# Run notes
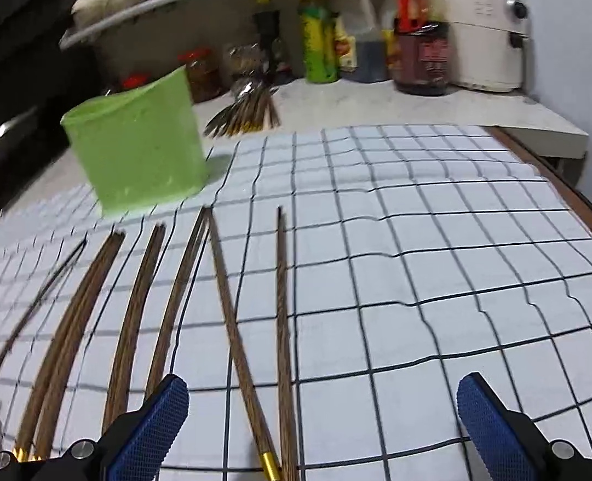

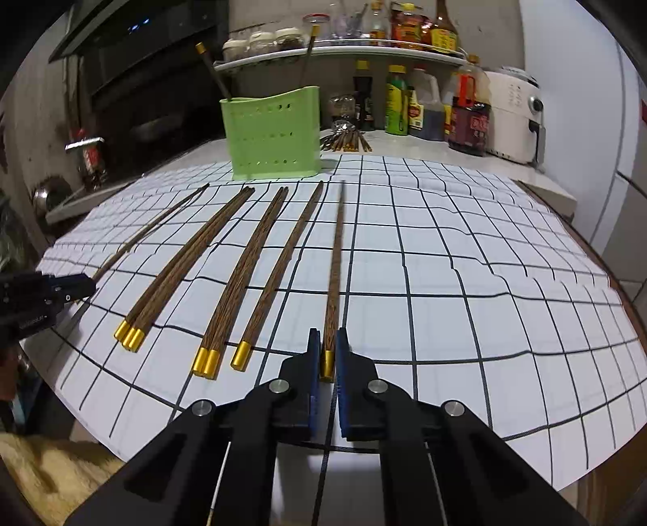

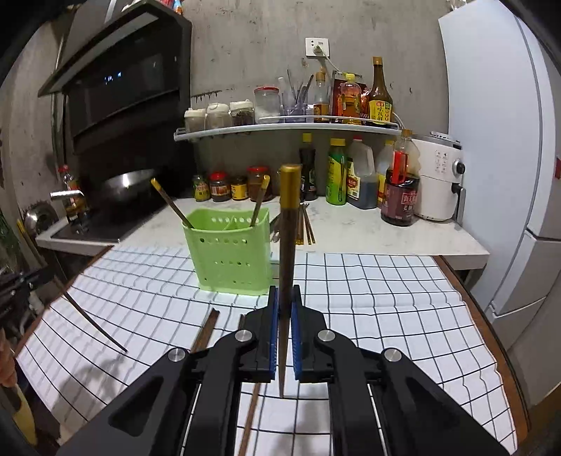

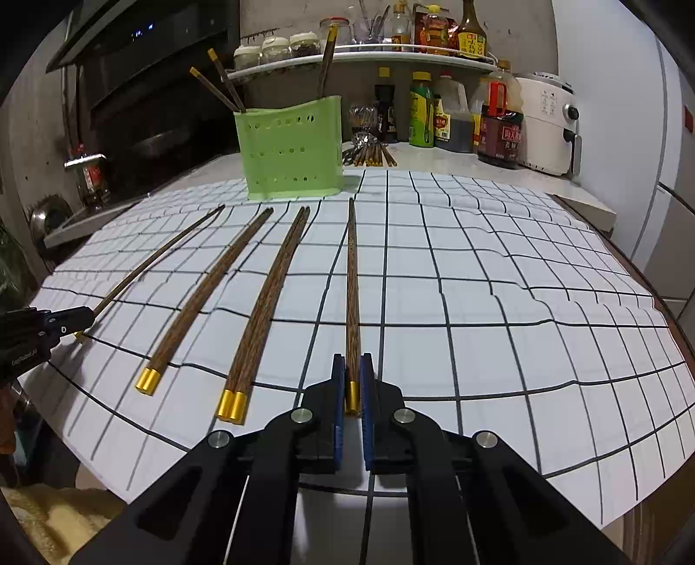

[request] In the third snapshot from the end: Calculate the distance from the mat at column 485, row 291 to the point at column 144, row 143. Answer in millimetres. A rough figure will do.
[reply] about 961 millimeters
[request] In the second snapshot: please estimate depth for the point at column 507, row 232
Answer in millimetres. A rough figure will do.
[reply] about 218 millimeters
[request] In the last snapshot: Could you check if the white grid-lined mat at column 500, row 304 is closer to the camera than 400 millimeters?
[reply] yep
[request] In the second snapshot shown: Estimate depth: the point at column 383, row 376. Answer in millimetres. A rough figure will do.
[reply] about 116 millimeters
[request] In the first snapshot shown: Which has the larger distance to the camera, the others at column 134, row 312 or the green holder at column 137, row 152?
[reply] the green holder
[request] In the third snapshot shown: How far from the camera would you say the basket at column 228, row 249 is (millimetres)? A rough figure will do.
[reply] about 333 millimeters
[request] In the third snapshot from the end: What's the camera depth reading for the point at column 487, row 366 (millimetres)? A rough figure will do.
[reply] about 111 millimeters
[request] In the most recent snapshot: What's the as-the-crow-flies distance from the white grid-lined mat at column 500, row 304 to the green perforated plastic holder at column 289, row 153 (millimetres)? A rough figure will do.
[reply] about 301 millimeters
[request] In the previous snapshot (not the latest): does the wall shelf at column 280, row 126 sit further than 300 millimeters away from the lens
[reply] yep
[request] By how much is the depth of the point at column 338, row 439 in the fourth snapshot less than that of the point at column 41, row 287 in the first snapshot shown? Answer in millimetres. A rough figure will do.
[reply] 208 millimeters
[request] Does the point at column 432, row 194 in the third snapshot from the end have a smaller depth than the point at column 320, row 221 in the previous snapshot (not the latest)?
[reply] yep
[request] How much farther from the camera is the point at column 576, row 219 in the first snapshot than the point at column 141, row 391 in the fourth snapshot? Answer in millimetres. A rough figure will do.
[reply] 129 millimeters
